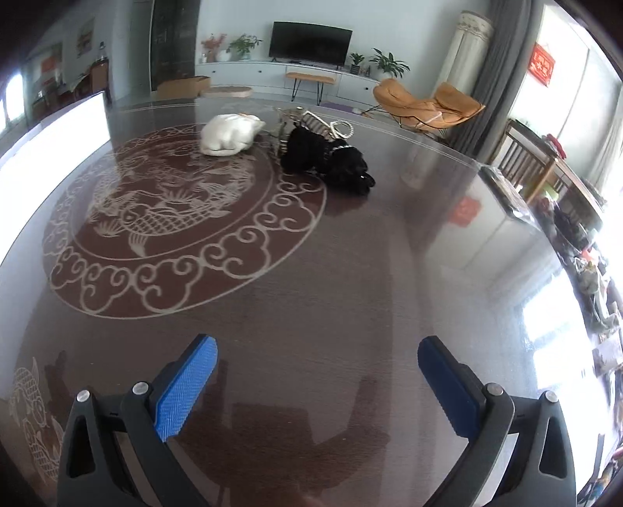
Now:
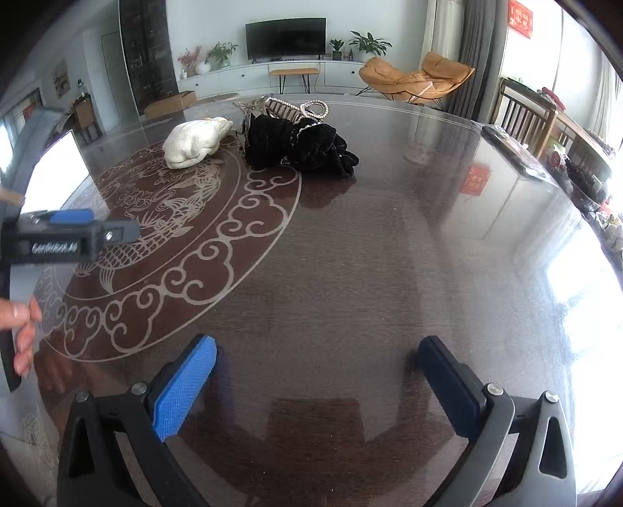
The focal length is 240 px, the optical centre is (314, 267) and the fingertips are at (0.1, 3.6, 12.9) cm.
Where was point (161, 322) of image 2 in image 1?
[199, 289]
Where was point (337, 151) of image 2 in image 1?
[361, 173]
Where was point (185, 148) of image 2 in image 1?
[224, 138]
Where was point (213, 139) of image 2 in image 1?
[250, 136]
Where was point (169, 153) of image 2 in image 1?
[207, 140]
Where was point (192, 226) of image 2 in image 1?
[230, 211]
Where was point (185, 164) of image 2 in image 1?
[221, 153]
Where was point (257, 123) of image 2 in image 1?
[298, 133]
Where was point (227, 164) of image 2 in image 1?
[260, 162]
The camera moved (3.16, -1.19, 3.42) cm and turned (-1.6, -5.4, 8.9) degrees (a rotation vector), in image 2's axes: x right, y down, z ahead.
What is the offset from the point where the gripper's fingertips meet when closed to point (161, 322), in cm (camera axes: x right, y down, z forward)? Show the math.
In image 1: (199, 289)
Lens distortion: too large to triangulate
Depth ≈ 11.8 cm
Right of the camera ≈ -9.1 cm
Down from the camera ≈ 3.2 cm
Offset = (right, down, depth) − fingertips = (-9.1, 3.2, 11.8) − (0.1, 3.6, 12.9) = (-9.2, -0.4, -1.1) cm
Between the fingers? no
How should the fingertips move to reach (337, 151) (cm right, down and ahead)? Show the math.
In image 1: (361, 173)
Lens distortion: small
With the camera's turn undone = (361, 173) rotated by (1.6, 5.4, -8.9) degrees = (369, 155)
Parallax in x = 369 − 337 = 32 px
Pixels from centre = 369 − 314 = 55 px
Depth = (focal length × move right − pixels from centre × move ahead) / parallax = (240 × 3.16 − 55 × 3.42) / 32 = (758.4 − 188.1) / 32 = 570.3 / 32 = 17.8 cm
Right of the camera ≈ 1.9 cm
Down from the camera ≈ -9.4 cm
Offset = (right, down, depth) − fingertips = (1.9, -9.4, 17.8) − (0.1, 3.6, 12.9) = (1.8, -13.0, 4.9) cm
Between the fingers? no
